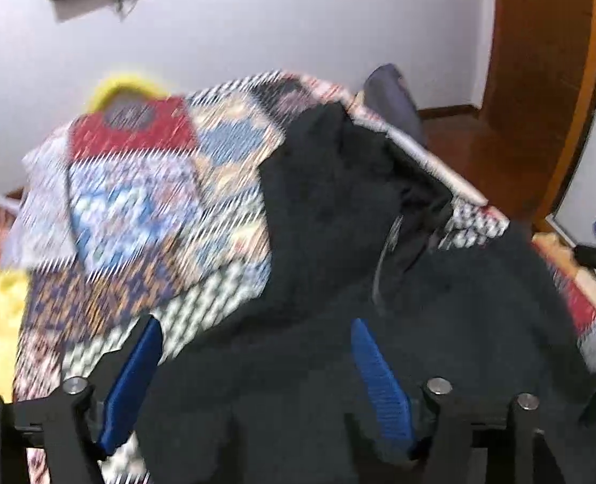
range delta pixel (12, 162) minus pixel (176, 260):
648 millimeters
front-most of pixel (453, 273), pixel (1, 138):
pixel (453, 273)
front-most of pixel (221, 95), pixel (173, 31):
pixel (221, 95)
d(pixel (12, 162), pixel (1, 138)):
133 millimeters
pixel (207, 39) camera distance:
1126 millimeters
